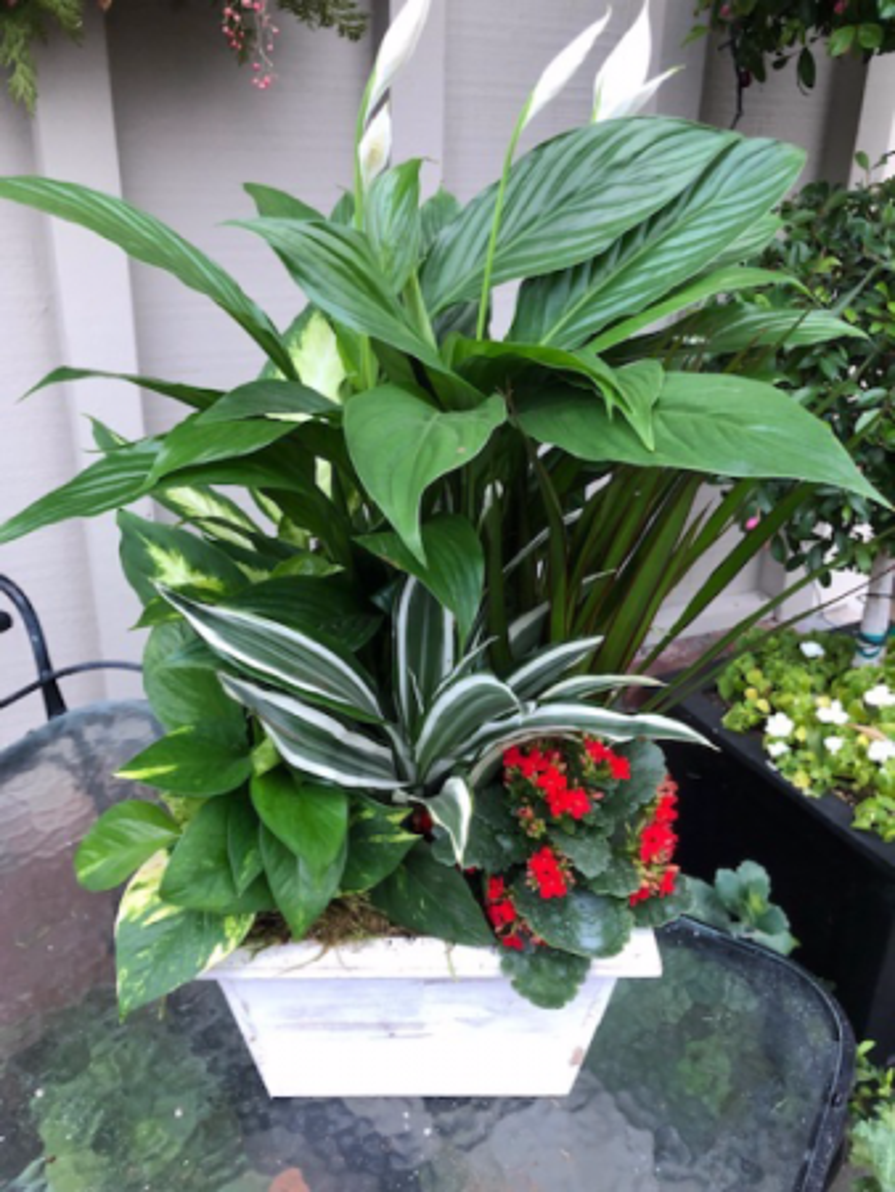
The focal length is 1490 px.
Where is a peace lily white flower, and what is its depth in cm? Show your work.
Pixel: (562, 70)
Edge pixels: (522, 125), (610, 9)
Apparent span = √((610 − 522)² + (125 − 9)²) = 146 px
True span ≈ 7.9 cm
Distance from the camera = focal length × true span / apparent span = 1490 × 7.9 / 146 = 80.6 cm
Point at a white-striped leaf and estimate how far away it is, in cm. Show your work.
Pixel: (279, 652)
Edge pixels: (160, 589), (377, 703)
Apparent span = √((377 − 160)² + (703 − 589)²) = 245 px
True span ≈ 14.3 cm
Distance from the camera = focal length × true span / apparent span = 1490 × 14.3 / 245 = 87.0 cm
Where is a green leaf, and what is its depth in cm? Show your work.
Pixel: (567, 202)
Edge pixels: (424, 284), (729, 133)
Apparent span = √((729 − 424)² + (284 − 133)²) = 340 px
True span ≈ 20.0 cm
Distance from the camera = focal length × true span / apparent span = 1490 × 20.0 / 340 = 87.6 cm
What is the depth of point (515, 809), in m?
0.93
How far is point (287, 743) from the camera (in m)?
0.88
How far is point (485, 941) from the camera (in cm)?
90.1
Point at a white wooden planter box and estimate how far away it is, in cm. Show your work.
Pixel: (411, 1021)
Edge pixels: (236, 1015), (660, 973)
Apparent span = √((660 − 236)² + (1015 − 973)²) = 426 px
True span ≈ 26.9 cm
Distance from the camera = focal length × true span / apparent span = 1490 × 26.9 / 426 = 94.1 cm
